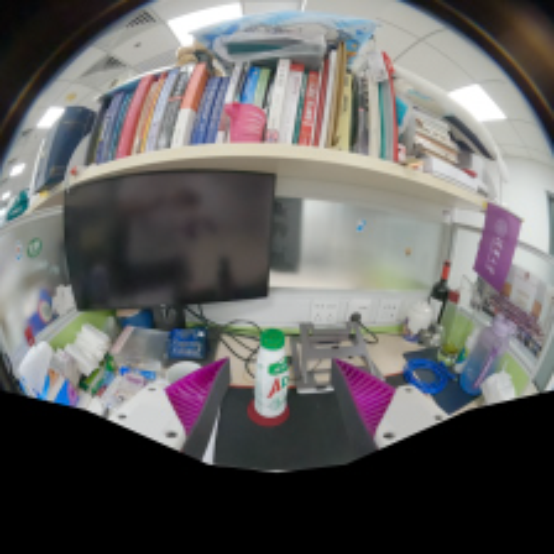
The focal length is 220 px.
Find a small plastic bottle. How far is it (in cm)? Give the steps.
Location: (273, 377)
Edge pixels: (255, 373), (288, 373)
Size in pixels = 288 - 255 = 33 px
Actual size ≈ 5.4 cm
Distance from the camera = focal length · actual size / size in pixels = 220 · 5.4 / 33 = 36.0 cm
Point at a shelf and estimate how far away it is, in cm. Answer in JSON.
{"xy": [273, 164], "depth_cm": 36.2}
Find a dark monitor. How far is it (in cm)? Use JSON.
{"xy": [169, 238], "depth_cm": 43.6}
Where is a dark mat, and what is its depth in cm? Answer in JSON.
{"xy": [278, 441], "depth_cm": 31.8}
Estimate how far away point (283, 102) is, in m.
0.309
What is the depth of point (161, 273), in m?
0.454
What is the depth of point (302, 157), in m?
0.302
